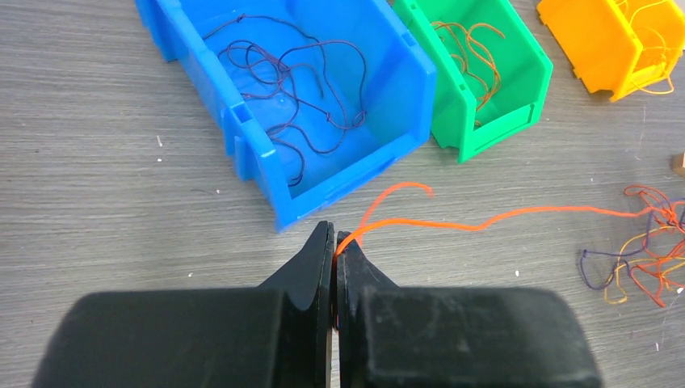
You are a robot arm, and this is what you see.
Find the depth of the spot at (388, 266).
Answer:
32.5 cm
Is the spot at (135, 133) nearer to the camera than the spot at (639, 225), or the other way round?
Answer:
the spot at (135, 133)
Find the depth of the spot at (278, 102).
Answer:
33.9 cm
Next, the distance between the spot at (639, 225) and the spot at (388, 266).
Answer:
34.0 cm
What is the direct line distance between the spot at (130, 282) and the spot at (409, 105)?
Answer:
26.2 cm
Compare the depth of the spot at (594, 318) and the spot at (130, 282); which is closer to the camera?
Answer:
the spot at (130, 282)
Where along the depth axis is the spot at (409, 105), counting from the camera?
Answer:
28.9 cm
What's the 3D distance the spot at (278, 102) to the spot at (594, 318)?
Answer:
40.0 cm
